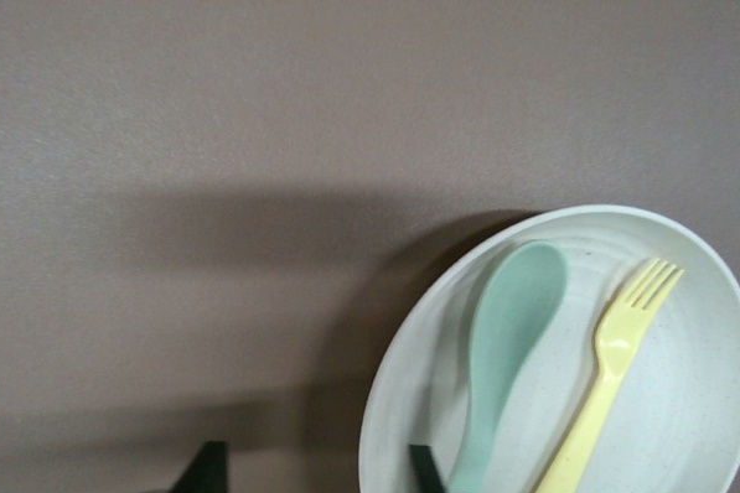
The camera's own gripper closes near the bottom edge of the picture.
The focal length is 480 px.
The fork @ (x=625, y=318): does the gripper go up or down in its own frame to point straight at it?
up
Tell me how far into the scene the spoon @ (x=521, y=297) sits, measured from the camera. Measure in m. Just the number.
0.202
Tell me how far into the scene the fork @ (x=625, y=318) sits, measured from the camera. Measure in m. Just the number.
0.228
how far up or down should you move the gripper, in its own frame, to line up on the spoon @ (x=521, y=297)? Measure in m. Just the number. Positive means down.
-0.061
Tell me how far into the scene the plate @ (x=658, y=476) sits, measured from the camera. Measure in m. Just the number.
0.253
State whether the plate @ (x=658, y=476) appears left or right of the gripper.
right
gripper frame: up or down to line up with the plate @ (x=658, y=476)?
down
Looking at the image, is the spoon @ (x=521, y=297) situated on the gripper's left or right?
right
